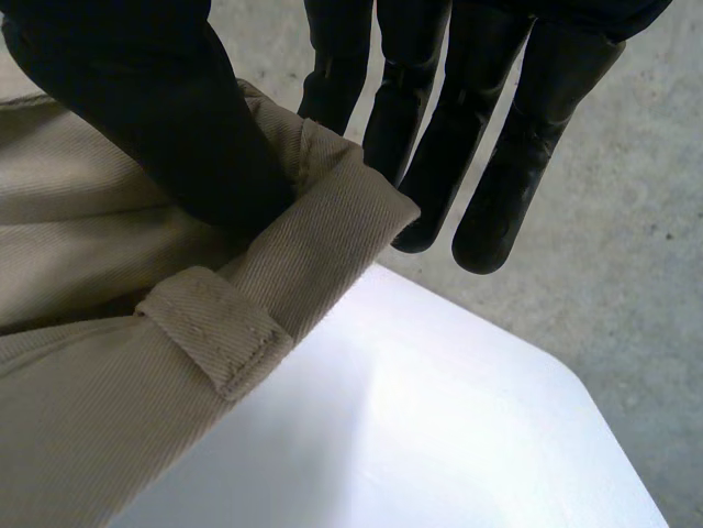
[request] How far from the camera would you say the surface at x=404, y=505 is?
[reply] approx. 25.1 centimeters
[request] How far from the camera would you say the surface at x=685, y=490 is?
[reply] approx. 63.1 centimeters
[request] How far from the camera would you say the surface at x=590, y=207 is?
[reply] approx. 53.3 centimeters
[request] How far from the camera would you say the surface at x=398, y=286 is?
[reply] approx. 56.0 centimeters
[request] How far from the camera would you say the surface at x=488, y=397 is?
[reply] approx. 41.0 centimeters
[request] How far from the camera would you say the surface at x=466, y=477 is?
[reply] approx. 29.6 centimeters
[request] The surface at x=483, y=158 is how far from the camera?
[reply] approx. 53.5 centimeters
